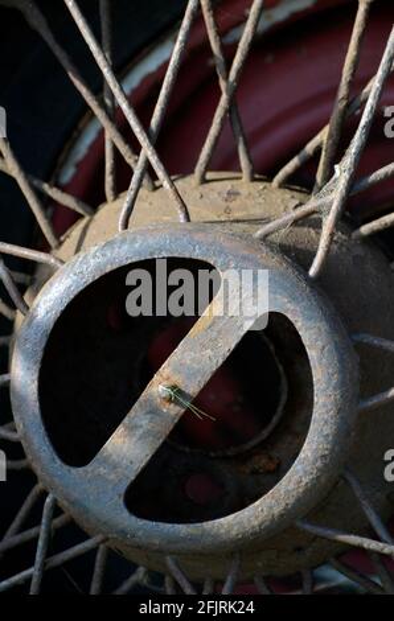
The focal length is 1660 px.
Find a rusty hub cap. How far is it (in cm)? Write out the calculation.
Location: (191, 370)
Edge pixels: (183, 180), (202, 576)
Size in pixels = sqrt((202 - 183)^2 + (576 - 180)^2) = 396 px
Real size: about 21.4 cm
Distance from the camera = focal length * real size / size in pixels = 1660 * 21.4 / 396 = 89.7 cm
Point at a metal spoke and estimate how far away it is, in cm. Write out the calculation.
Location: (42, 545)
Edge pixels: (33, 593), (50, 494)
Size in pixels = sqrt((50 - 33)^2 + (593 - 494)^2) = 100 px
Real size: about 5.7 cm
Distance from the camera = focal length * real size / size in pixels = 1660 * 5.7 / 100 = 94.6 cm
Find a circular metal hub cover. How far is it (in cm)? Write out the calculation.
Location: (191, 375)
Edge pixels: (37, 468), (339, 320)
Size in pixels = sqrt((339 - 37)^2 + (468 - 320)^2) = 336 px
Real size: about 17.9 cm
Distance from the camera = focal length * real size / size in pixels = 1660 * 17.9 / 336 = 88.4 cm
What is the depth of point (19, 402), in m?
0.904
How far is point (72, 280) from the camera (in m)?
0.886
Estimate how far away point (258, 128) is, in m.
1.053
